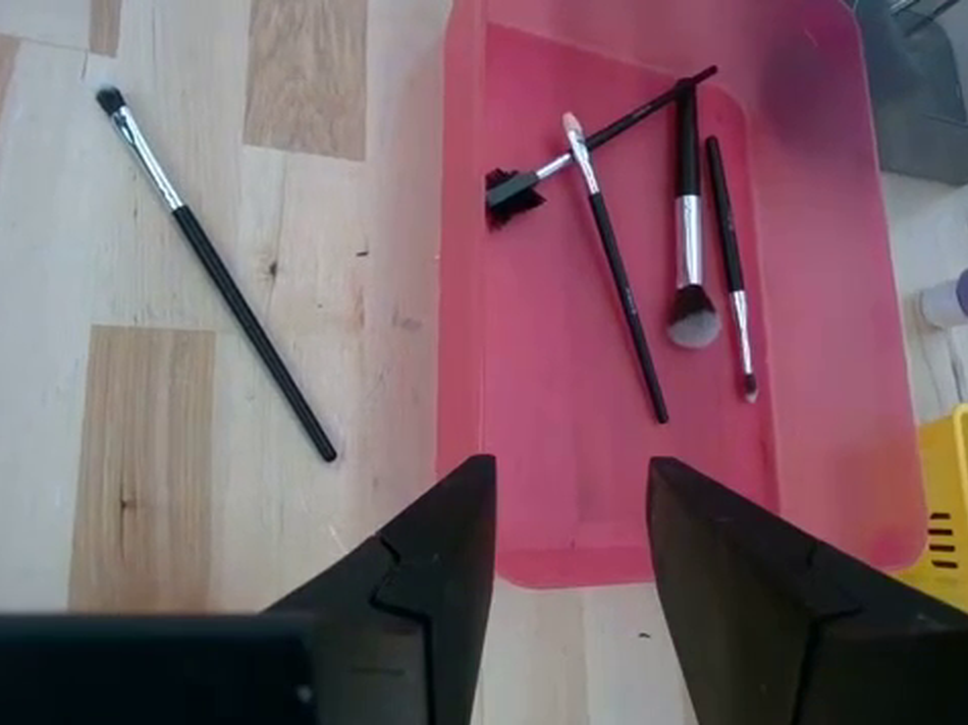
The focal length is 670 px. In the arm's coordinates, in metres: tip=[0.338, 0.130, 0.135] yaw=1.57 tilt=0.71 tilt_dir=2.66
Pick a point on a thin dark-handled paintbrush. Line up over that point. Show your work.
Thin dark-handled paintbrush: pixel (111, 98)
Where the gripper would land: (389, 515)
Offset right in the image: about -0.107 m
Offset up in the image: about 0.140 m
Image right, in the arm's axes = (cos(yaw), sin(yaw)) = (cos(1.57), sin(1.57)) = (0.001, 1.000)
Image up, in the arm's axes = (-sin(yaw), cos(yaw)) = (-1.000, 0.001)
Move = offset right * image right + offset up * image up = -0.107 * (0.001, 1.000) + 0.140 * (-1.000, 0.001) = (-0.140, -0.107) m
Goal = tip + move = (0.338, 0.130) + (-0.140, -0.107) = (0.198, 0.023) m
Length of the move = sqrt((-0.140)^2 + (-0.107)^2) = 0.176 m
Lined up already (within 0.02 m)? 0.176 >= 0.02, so no
